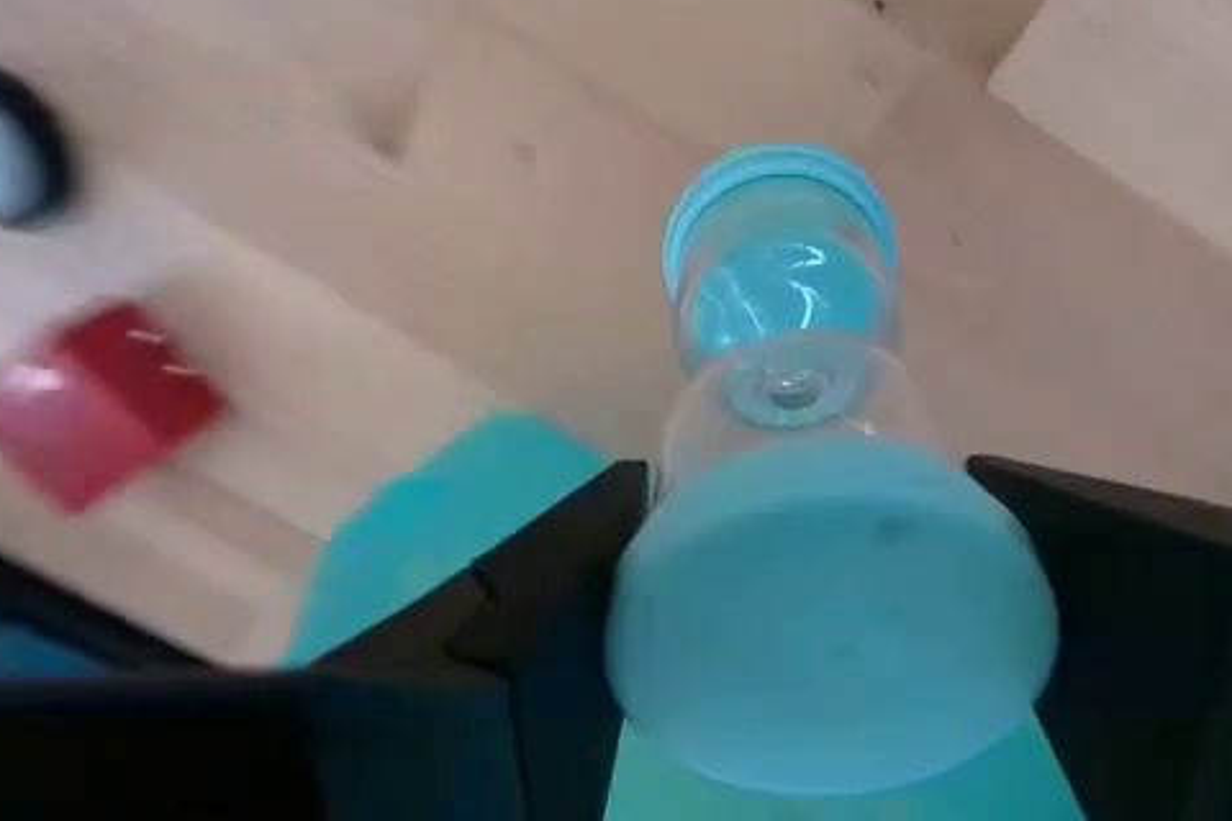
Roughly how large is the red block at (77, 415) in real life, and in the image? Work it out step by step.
True size ≈ 5.9 cm
Edge pixels: (11, 466), (170, 344)
Size in the image = √((170 - 11)² + (466 - 344)²) = 200 px
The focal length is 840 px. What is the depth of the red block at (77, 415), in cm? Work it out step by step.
Distance = focal length · true size / size in the image = 840 · 5.9 / 200 = 24.8 cm
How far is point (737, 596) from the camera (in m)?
0.077
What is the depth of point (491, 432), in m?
0.250
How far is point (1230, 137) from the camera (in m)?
0.183
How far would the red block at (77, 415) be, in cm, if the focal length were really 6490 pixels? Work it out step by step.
Distance = focal length · true size / size in the image = 6490 · 5.9 / 200 = 191.5 cm
